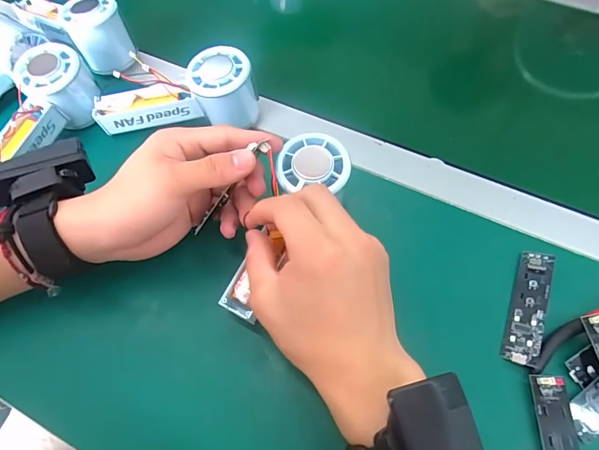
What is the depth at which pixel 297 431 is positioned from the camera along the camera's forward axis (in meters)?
0.262

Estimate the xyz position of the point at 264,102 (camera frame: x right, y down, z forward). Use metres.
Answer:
(-0.037, -0.130, 0.406)

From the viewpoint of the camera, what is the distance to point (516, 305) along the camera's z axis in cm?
29.5

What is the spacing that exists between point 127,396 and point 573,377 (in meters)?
0.318

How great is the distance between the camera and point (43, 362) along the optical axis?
286 millimetres

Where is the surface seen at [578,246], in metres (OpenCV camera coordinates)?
(0.242, 0.019, 0.333)

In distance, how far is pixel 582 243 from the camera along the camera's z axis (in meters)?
0.334

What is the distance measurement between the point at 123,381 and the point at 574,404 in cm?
31.7

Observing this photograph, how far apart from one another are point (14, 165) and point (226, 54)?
7.51 inches

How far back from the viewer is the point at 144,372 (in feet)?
0.928

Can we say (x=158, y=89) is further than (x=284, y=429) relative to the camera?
Yes

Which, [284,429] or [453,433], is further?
[284,429]

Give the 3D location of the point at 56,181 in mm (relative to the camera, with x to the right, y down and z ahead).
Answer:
(-168, -30, 265)

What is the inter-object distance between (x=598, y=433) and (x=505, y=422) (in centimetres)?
5.5

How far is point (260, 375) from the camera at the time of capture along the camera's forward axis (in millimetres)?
280

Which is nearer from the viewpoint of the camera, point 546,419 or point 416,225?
point 546,419

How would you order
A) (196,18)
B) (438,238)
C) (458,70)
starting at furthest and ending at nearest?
(196,18), (458,70), (438,238)

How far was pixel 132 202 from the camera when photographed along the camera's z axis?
0.814ft

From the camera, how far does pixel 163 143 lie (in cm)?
26.5

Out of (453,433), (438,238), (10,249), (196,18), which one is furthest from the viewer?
(196,18)

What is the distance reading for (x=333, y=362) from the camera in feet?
0.706

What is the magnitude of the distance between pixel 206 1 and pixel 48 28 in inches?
27.09

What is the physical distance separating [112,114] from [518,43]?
2.076ft
